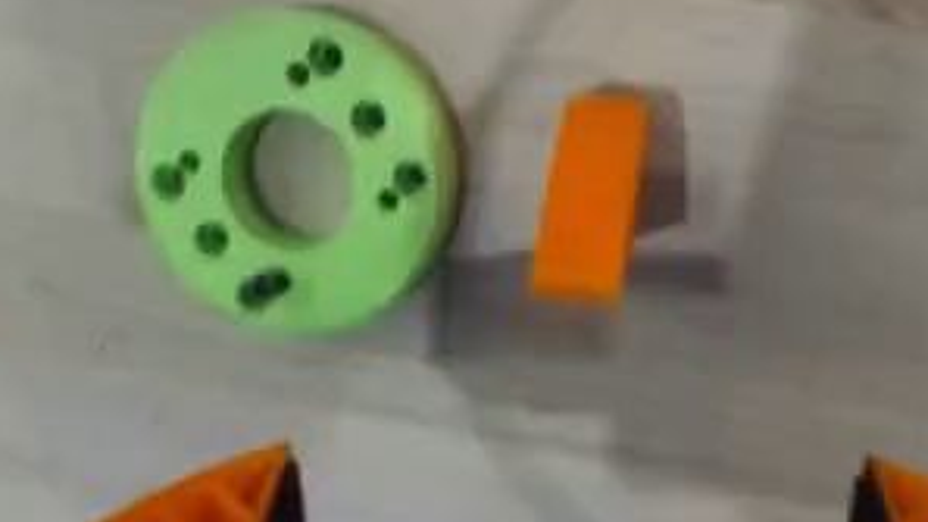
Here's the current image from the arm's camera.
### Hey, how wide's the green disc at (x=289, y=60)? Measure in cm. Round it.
9

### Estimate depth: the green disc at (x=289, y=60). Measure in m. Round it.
0.31

